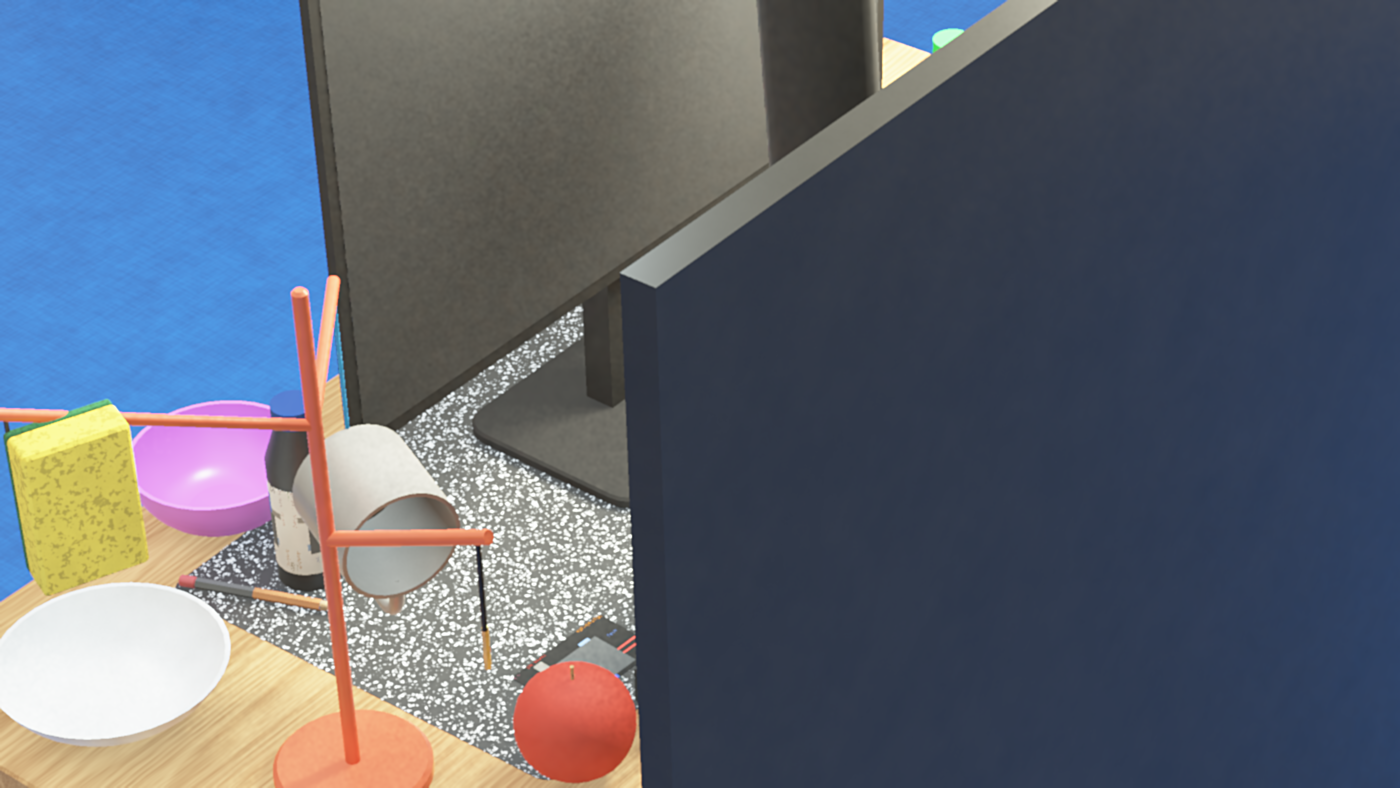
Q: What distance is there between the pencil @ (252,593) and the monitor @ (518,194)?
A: 0.33 m
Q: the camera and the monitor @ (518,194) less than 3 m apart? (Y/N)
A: Y
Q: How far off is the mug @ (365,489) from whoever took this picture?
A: 1.91 m
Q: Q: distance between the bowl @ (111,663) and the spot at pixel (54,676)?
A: 0.04 m
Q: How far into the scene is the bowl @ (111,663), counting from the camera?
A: 2.04 m
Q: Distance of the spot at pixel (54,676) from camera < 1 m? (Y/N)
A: N
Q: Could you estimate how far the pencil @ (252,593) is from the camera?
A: 2.10 m
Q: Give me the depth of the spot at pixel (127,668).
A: 2.04 m
